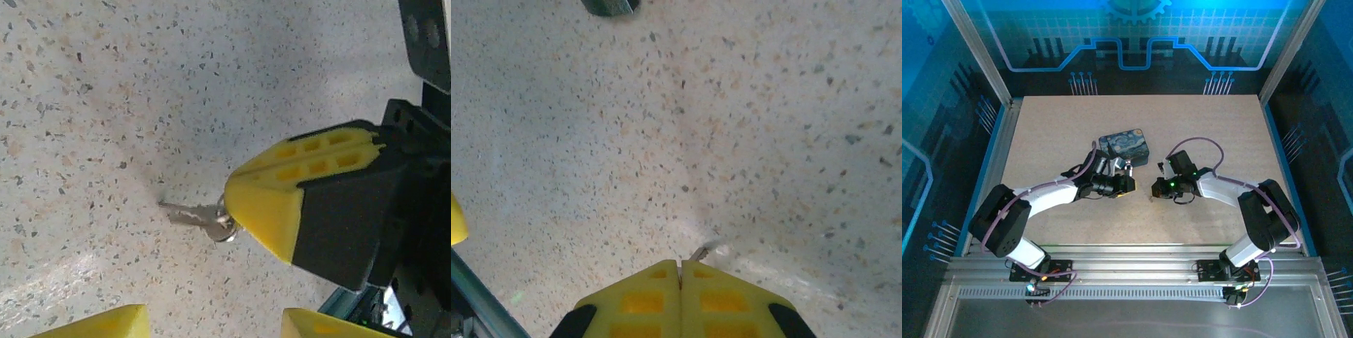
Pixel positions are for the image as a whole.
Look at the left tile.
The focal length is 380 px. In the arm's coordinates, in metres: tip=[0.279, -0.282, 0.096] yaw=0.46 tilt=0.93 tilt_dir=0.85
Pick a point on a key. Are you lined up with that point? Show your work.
Key: at (195, 216)
Spot straight below the gripper: (45, 254)
Offset right in the image ≈ 0.068 m
Offset up in the image ≈ 0.006 m
Image right, in the arm's axes = (cos(yaw), sin(yaw)) = (cos(0.46), sin(0.46)) = (0.896, 0.444)
Image up, in the arm's axes = (-sin(yaw), cos(yaw)) = (-0.444, 0.896)
Move = offset right × image right + offset up × image up = 0.068 × (0.896, 0.444) + 0.006 × (-0.444, 0.896) = (0.058, 0.036) m
New position = tip + move = (0.279, -0.282) + (0.058, 0.036) = (0.337, -0.246) m
Length of the move = √(0.058² + 0.036²) = 0.068 m
Lined up (within 0.02 m)? 0.068 ≥ 0.02, so no
